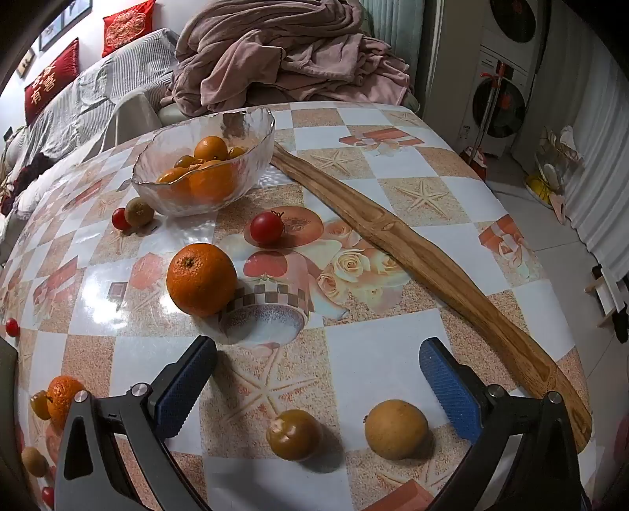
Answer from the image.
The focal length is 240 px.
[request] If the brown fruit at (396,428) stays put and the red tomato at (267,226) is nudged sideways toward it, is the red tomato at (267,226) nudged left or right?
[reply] right
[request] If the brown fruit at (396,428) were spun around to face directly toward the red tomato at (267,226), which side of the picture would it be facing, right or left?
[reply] left
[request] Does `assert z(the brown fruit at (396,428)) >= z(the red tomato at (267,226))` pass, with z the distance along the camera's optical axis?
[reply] no
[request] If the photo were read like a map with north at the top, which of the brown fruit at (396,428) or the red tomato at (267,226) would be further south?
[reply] the brown fruit
